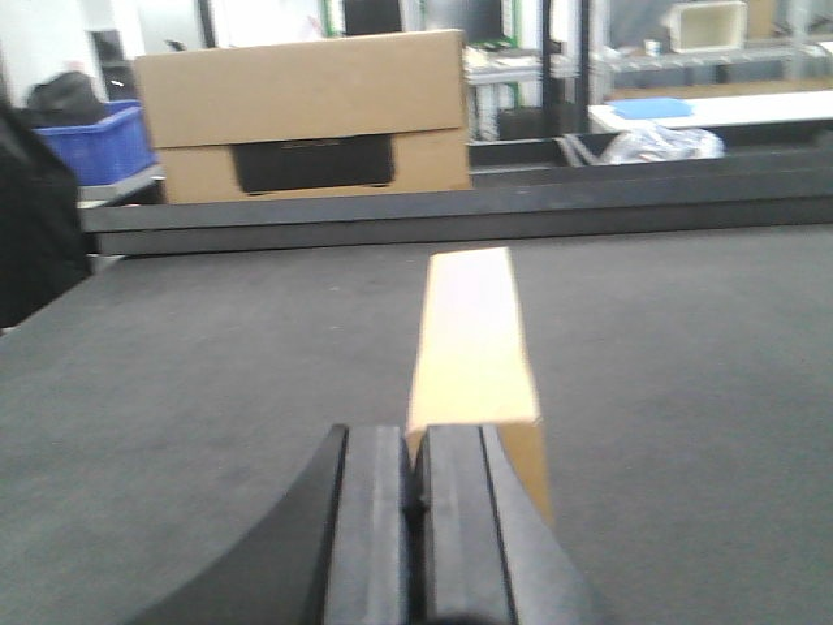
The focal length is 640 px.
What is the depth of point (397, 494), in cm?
9.4
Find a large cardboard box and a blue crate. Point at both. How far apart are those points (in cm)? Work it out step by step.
Large cardboard box: pixel (354, 116), depth ≈ 93.8 cm
Blue crate: pixel (108, 150), depth ≈ 164.7 cm
Difference in the image plane ≈ 68.7 cm
Depth difference = 164.7 - 93.8 = 70.9 cm
Total distance = sqrt(difference in the image plane^2 + depth difference^2) = sqrt(68.7^2 + 70.9^2) = 98.7 cm
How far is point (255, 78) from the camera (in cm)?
92.4
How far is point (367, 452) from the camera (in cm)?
10.4
